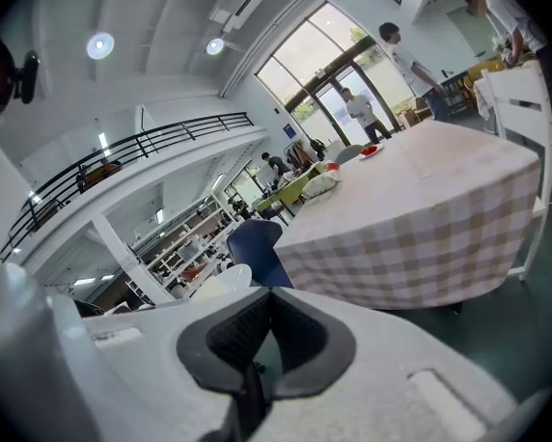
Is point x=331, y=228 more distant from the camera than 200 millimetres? yes
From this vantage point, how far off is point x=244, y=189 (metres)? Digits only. 5.976
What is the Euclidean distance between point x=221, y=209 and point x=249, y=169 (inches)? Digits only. 130.9
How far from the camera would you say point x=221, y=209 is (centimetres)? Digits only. 311.5
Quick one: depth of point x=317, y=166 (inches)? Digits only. 84.5
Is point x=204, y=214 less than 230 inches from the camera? yes
